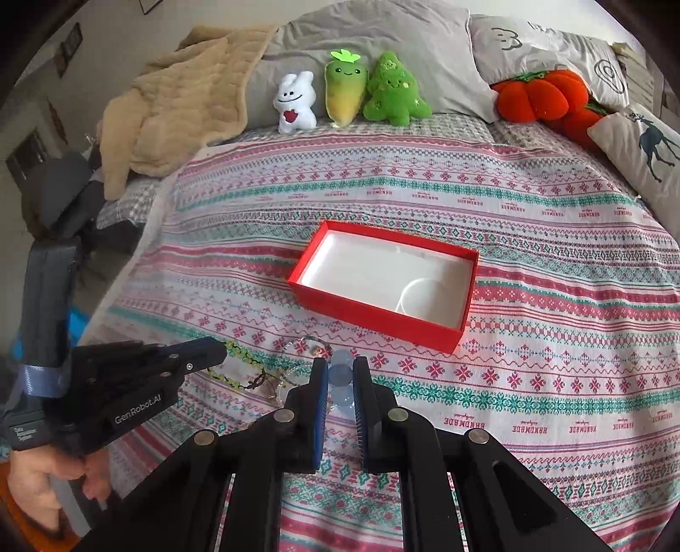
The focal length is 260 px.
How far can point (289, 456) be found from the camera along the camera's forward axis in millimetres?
62

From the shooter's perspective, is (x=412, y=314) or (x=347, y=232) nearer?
(x=412, y=314)

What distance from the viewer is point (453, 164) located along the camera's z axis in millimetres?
374

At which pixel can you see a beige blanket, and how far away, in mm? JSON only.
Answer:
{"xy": [183, 111], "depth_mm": 633}

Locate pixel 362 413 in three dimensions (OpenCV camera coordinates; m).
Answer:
(0.007, 0.038, 0.081)

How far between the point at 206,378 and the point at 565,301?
0.449m

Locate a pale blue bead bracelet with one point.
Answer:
[342, 375]

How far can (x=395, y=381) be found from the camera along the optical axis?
0.243 m

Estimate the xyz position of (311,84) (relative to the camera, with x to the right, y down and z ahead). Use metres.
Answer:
(-0.080, -0.576, 0.527)

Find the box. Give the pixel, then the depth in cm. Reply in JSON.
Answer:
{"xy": [374, 319], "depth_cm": 25.0}

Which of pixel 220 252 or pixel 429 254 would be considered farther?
pixel 220 252

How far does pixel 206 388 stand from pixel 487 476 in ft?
0.993

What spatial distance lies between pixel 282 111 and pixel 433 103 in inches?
16.15

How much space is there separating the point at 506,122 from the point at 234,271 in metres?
0.807

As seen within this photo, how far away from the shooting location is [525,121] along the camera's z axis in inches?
18.70

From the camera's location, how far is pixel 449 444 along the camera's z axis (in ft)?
0.208

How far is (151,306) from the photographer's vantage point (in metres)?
0.350

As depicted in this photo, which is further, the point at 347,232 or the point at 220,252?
the point at 220,252

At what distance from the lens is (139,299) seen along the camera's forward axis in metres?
0.379

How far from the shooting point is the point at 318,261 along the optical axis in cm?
29.6
